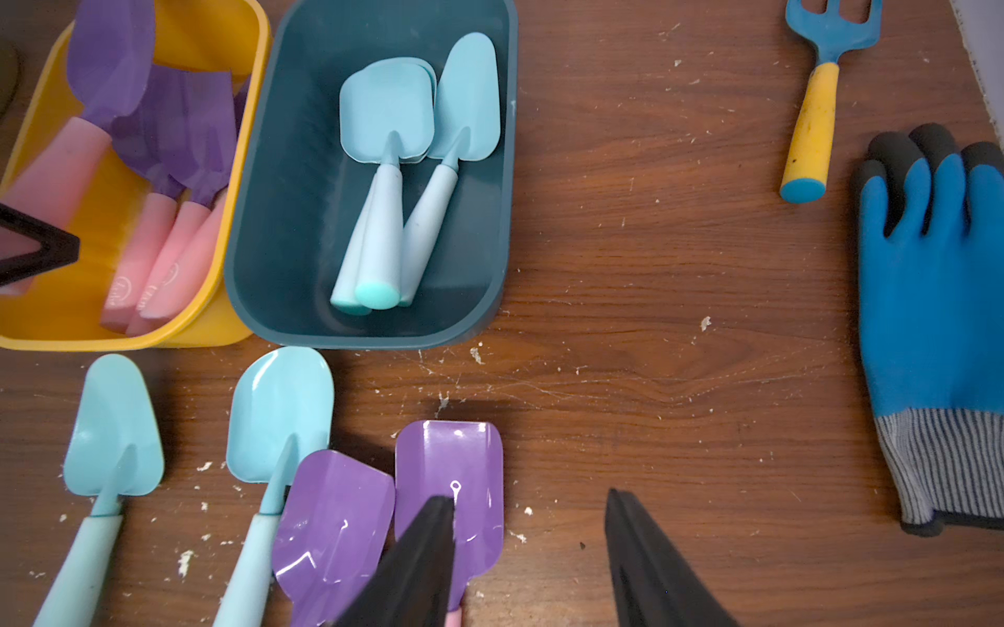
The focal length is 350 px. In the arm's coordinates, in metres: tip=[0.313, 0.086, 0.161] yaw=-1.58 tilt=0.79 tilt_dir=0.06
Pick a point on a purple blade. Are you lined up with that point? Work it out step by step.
Purple blade: pixel (447, 455)
Where the gripper would land, going straight down: (538, 474)
Error right in the picture ≈ -0.057 m
Error up in the picture ≈ 0.010 m
Picture right, in the arm's axes = (cos(yaw), sin(yaw)) = (cos(-1.58), sin(-1.58)) = (-0.009, -1.000)
Picture up, in the arm's axes = (-sin(yaw), cos(yaw)) = (1.000, -0.009)
Move = error right × picture right + error up × picture up = -0.057 × (-0.009, -1.000) + 0.010 × (1.000, -0.009) = (0.011, 0.057) m
Target = tip + move = (0.313, 0.086) + (0.011, 0.057) = (0.324, 0.143) m
Distance to move = √(0.011² + 0.057²) = 0.058 m
Lined up (within 0.02 m)? 0.058 ≥ 0.02, so no
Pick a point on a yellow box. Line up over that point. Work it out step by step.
Yellow box: pixel (214, 35)
Where the gripper would land, going straight down: (538, 474)
Error right in the picture ≈ -0.250 m
Error up in the picture ≈ 0.295 m
Picture right, in the arm's axes = (cos(yaw), sin(yaw)) = (cos(-1.58), sin(-1.58)) = (-0.009, -1.000)
Picture up, in the arm's axes = (-sin(yaw), cos(yaw)) = (1.000, -0.009)
Move = error right × picture right + error up × picture up = -0.250 × (-0.009, -1.000) + 0.295 × (1.000, -0.009) = (0.297, 0.247) m
Target = tip + move = (0.313, 0.086) + (0.297, 0.247) = (0.610, 0.333) m
Distance to move = √(0.297² + 0.247²) = 0.386 m
Lined up before moving (within 0.02 m)? 0.386 ≥ 0.02, so no
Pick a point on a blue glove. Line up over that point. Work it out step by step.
Blue glove: pixel (928, 192)
Where the gripper would land, going straight down: (538, 474)
Error right in the picture ≈ 0.265 m
Error up in the picture ≈ 0.171 m
Picture right, in the arm's axes = (cos(yaw), sin(yaw)) = (cos(-1.58), sin(-1.58)) = (-0.009, -1.000)
Picture up, in the arm's axes = (-sin(yaw), cos(yaw)) = (1.000, -0.009)
Move = error right × picture right + error up × picture up = 0.265 × (-0.009, -1.000) + 0.171 × (1.000, -0.009) = (0.169, -0.267) m
Target = tip + move = (0.313, 0.086) + (0.169, -0.267) = (0.482, -0.181) m
Distance to move = √(0.169² + (-0.267)²) = 0.316 m
Lined up before moving (within 0.02 m)? 0.316 ≥ 0.02, so no
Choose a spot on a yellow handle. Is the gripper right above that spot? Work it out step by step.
Yellow handle: pixel (803, 184)
Where the gripper would land, going straight down: (538, 474)
Error right in the picture ≈ 0.186 m
Error up in the picture ≈ 0.181 m
Picture right, in the arm's axes = (cos(yaw), sin(yaw)) = (cos(-1.58), sin(-1.58)) = (-0.009, -1.000)
Picture up, in the arm's axes = (-sin(yaw), cos(yaw)) = (1.000, -0.009)
Move = error right × picture right + error up × picture up = 0.186 × (-0.009, -1.000) + 0.181 × (1.000, -0.009) = (0.179, -0.188) m
Target = tip + move = (0.313, 0.086) + (0.179, -0.188) = (0.492, -0.102) m
Distance to move = √(0.179² + (-0.188)²) = 0.260 m
Lined up (within 0.02 m)? 0.260 ≥ 0.02, so no
